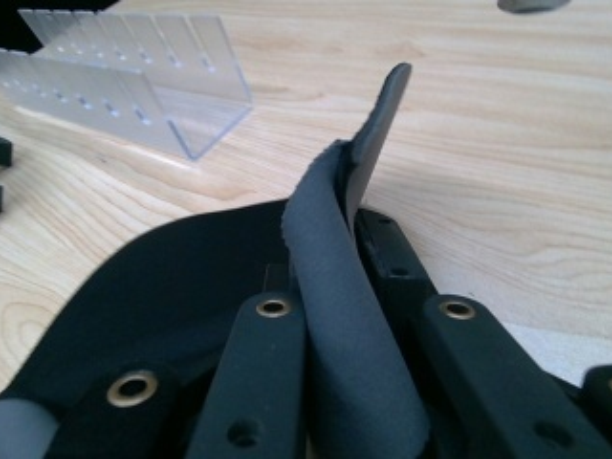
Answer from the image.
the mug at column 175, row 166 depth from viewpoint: no mug in view
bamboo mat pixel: not in this picture
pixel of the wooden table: column 572, row 173
